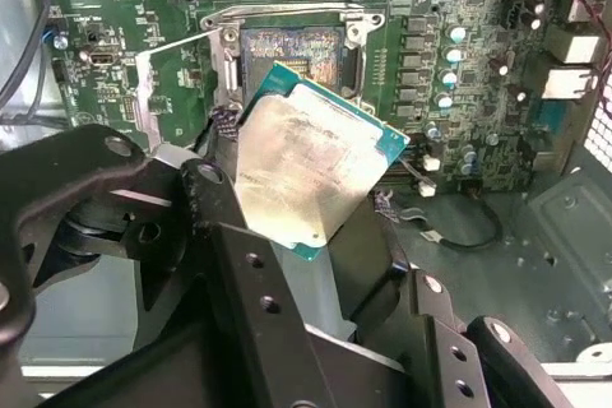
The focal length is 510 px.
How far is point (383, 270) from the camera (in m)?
0.126
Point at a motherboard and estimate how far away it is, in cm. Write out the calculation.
Location: (431, 14)
Edge pixels: (51, 50), (597, 50)
Size in the image = 597 - 51 = 546 px
Real size: about 30.0 cm
Depth = focal length * real size / size in the image = 510 * 30.0 / 546 = 28.0 cm
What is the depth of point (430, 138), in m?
0.315
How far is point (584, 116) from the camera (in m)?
0.279
